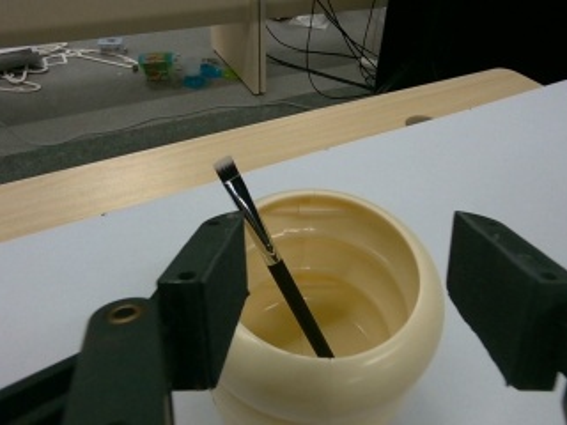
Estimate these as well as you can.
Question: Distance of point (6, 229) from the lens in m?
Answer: 0.324 m.

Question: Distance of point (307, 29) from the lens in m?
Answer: 2.414 m.

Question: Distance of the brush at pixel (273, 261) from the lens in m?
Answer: 0.167 m.

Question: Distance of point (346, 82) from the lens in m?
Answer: 1.926 m.

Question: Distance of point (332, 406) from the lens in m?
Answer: 0.124 m.

